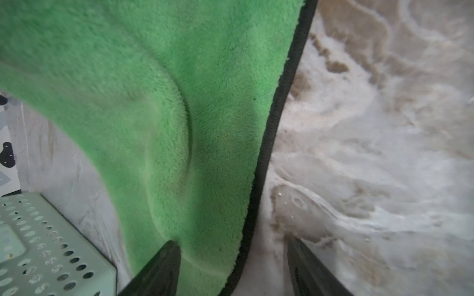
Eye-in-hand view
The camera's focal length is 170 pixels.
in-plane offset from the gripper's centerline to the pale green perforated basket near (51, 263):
Left: 19.9 cm, down: 9.3 cm.
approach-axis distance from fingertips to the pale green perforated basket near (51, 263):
4.8 cm.
